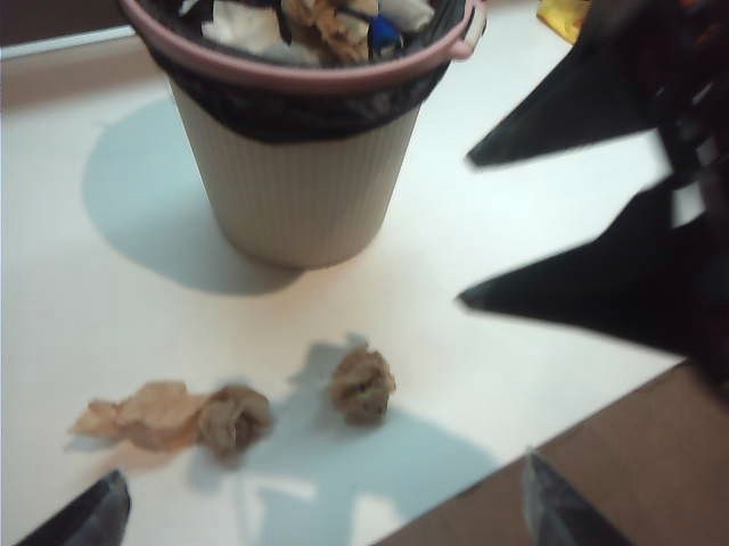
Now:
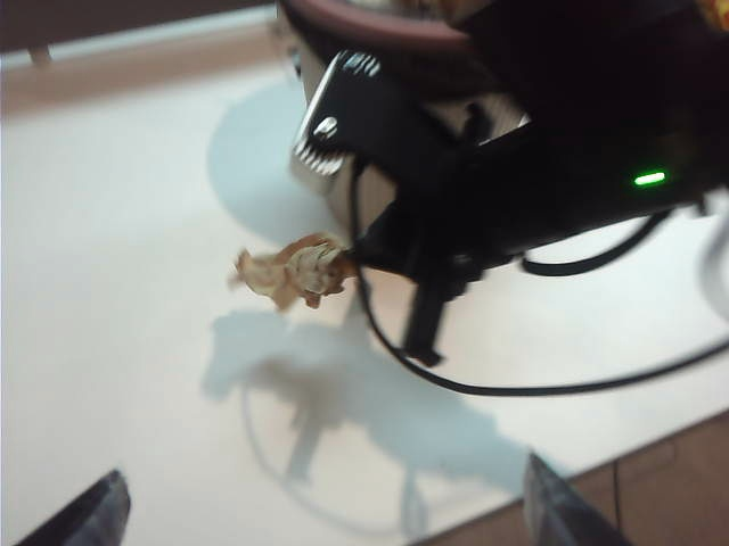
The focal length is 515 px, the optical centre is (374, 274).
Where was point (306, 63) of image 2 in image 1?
[178, 94]
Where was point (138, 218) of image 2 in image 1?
[6, 262]
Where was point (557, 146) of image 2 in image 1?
moved
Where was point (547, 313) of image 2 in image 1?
[450, 327]
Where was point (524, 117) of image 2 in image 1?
moved
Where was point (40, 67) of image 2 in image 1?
out of view
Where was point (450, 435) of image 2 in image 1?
[363, 464]
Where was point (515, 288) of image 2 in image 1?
[418, 304]
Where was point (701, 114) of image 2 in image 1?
moved
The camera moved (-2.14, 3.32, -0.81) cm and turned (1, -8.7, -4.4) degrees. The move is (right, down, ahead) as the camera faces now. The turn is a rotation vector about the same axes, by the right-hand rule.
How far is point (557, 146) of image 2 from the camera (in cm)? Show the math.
Same point in image 1: it moved, so can't triangulate
Depth by eye: about 20.6 cm
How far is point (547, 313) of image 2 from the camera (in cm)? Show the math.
Same point in image 1: (450, 327)
Lens distortion: small
With the camera's turn undone = (450, 327) rotated by (-1, 8.7, 4.4) degrees = (528, 347)
Shift in y = 347 - 313 = 34 px
Pixels from centre = 347 - 274 = 73 px
Depth = (focal length * move down - pixels from centre * move ahead) / shift = (515 * 3.32 - 73 * (-0.81)) / 34 = (1709.8 - (-59.13)) / 34 = 1768.93 / 34 = 52.0 cm
